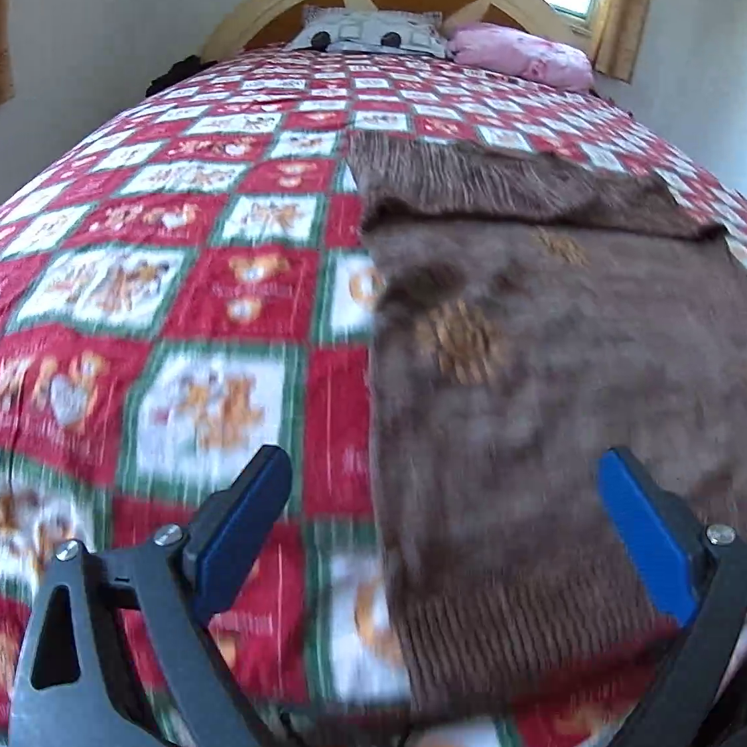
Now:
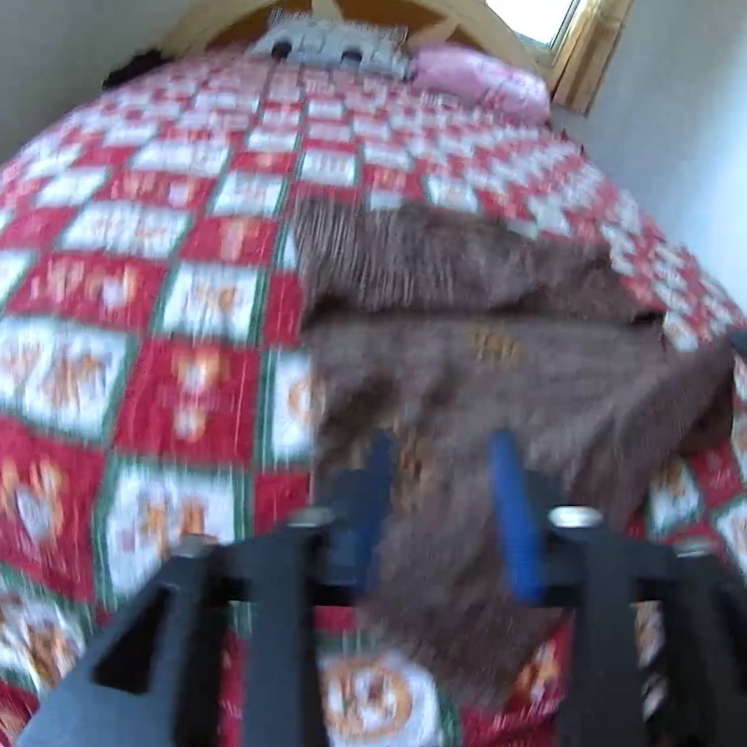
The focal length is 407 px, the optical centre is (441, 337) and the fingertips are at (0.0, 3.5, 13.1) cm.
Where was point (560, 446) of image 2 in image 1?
[640, 336]
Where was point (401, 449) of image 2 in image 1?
[467, 325]
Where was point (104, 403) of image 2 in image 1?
[157, 301]
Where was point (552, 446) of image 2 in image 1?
[632, 336]
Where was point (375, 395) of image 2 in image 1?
[439, 276]
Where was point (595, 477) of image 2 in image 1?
[680, 368]
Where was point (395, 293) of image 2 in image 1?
[456, 202]
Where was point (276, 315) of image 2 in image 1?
[337, 222]
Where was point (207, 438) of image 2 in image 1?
[262, 320]
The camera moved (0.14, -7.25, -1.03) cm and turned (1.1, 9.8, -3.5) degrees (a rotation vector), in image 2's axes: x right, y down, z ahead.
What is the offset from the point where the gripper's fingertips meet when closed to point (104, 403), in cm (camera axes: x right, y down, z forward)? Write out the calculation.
In image 1: (157, 301)
Lens distortion: too large to triangulate
Depth by eye: about 18.5 cm
Right of the camera: about -21.0 cm
Down from the camera: about 4.1 cm
From the fingertips = (right, down, depth) - fingertips = (-21.0, 4.1, 18.5) - (0.0, 3.5, 13.1) = (-21.0, 0.6, 5.4) cm
Between the fingers? no
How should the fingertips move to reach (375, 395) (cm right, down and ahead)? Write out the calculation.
In image 1: (439, 276)
Lens distortion: small
Corrected for the turn = (439, 276) rotated by (-1.1, -9.8, 3.5) degrees = (372, 281)
Shift in y = 281 - 395 = -114 px
Pixels from centre = 281 - 337 = -56 px
Depth = (focal length * move down - pixels from centre * move ahead) / shift = (407 * (-7.25) - (-56) * (-1.03)) / (-114) = (-2950.75 - 57.68) / (-114) = -3008.43 / (-114) = 26.4 cm
Right of the camera: about -4.4 cm
Down from the camera: about 3.9 cm
From the fingertips = (right, down, depth) - fingertips = (-4.4, 3.9, 26.4) - (0.0, 3.5, 13.1) = (-4.4, 0.4, 13.3) cm
Between the fingers? no
